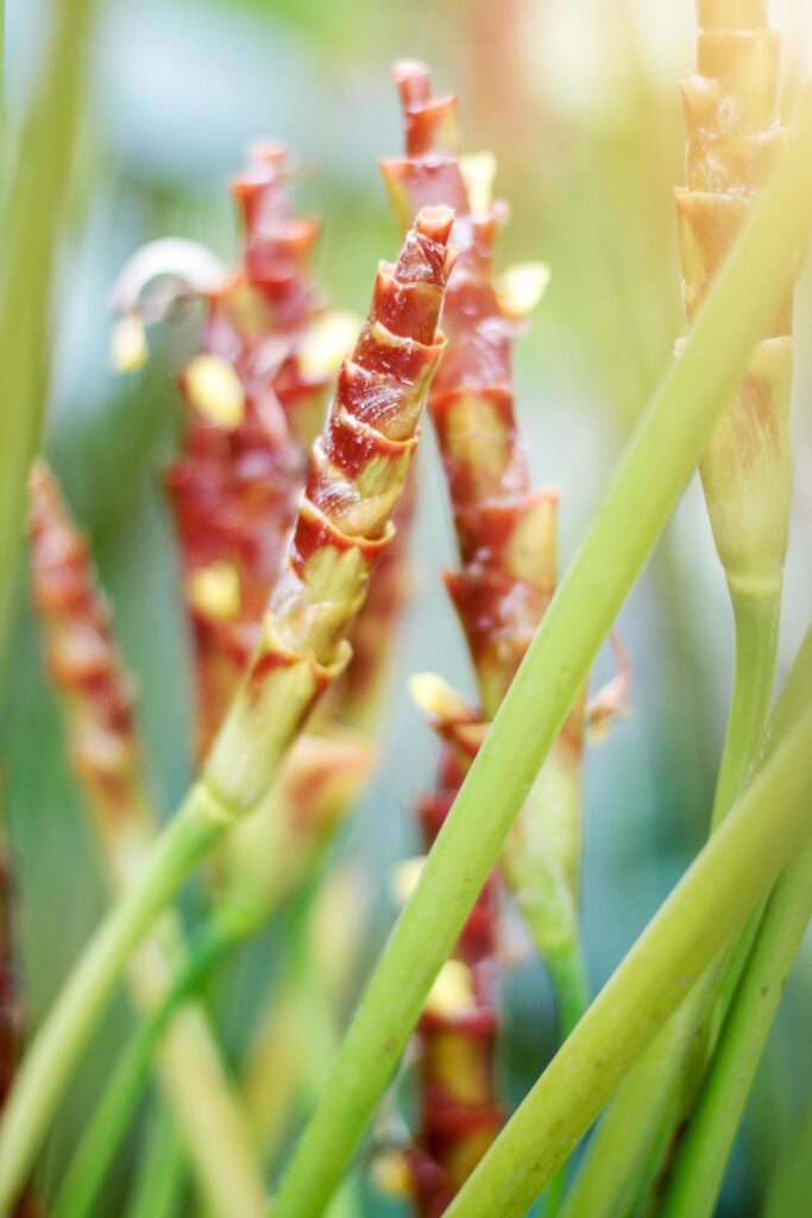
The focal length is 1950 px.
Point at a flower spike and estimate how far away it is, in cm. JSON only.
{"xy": [342, 509], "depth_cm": 16.6}
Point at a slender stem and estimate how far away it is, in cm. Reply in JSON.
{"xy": [748, 690], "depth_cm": 16.8}
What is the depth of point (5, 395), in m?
0.165
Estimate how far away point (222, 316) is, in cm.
22.2
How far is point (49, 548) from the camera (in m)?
0.226
